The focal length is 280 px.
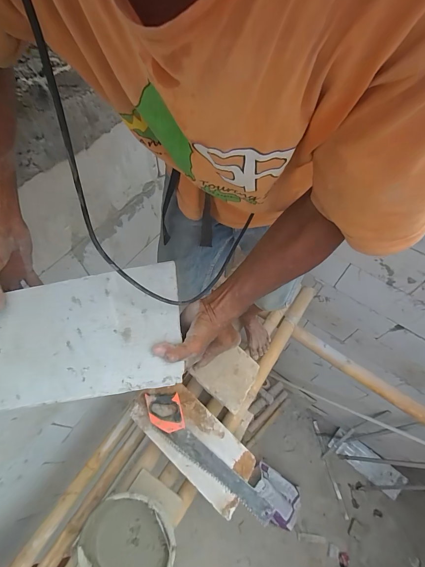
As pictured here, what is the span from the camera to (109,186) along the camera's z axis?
692 mm

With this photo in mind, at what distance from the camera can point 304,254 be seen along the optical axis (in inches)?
13.77

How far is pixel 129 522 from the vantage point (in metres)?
0.859

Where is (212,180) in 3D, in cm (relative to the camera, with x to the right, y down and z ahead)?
(0.1, -11.7, 32.9)

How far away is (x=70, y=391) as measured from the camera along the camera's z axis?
13.86 inches

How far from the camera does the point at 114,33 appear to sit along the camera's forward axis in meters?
0.212

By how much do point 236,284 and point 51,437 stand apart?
3.826ft

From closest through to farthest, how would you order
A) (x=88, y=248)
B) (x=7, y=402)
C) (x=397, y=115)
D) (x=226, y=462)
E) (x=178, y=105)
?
(x=397, y=115) → (x=178, y=105) → (x=7, y=402) → (x=88, y=248) → (x=226, y=462)

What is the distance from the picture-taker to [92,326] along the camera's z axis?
1.243ft

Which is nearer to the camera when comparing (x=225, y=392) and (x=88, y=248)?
(x=88, y=248)

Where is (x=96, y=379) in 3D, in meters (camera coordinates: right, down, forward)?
(-0.151, 0.125, 0.365)

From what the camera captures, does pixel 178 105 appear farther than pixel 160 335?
No

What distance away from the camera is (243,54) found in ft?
0.586

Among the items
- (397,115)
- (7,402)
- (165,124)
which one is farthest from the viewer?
(7,402)

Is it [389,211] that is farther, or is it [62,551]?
[62,551]

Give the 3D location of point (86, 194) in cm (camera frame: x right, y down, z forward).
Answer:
(-28.7, -20.0, 65.7)

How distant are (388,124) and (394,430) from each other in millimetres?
2296

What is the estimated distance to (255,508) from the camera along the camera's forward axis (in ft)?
3.020

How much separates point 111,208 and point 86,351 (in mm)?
474

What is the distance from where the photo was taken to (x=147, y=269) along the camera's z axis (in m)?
0.425

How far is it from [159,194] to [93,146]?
29.3cm

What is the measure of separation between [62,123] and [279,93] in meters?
0.180

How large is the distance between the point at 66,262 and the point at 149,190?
0.308 meters
